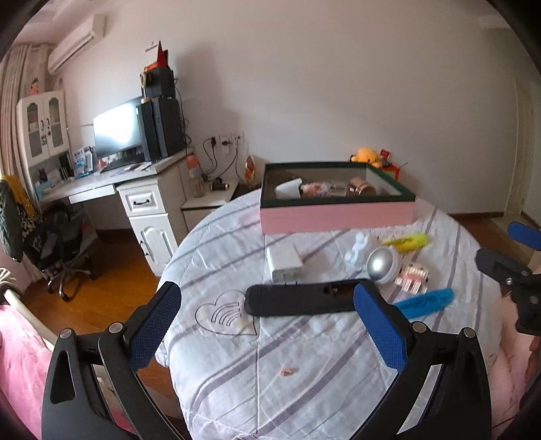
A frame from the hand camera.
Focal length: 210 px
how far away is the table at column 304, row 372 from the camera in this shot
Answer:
Around 13.9 centimeters
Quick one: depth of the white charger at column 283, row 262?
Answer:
Around 24.5 centimeters
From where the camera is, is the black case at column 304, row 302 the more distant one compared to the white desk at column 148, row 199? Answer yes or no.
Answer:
No
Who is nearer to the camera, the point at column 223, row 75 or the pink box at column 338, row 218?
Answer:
The pink box at column 338, row 218
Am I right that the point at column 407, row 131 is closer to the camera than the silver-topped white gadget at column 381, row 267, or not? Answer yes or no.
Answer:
No
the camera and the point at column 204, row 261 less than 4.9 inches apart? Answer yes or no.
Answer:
No
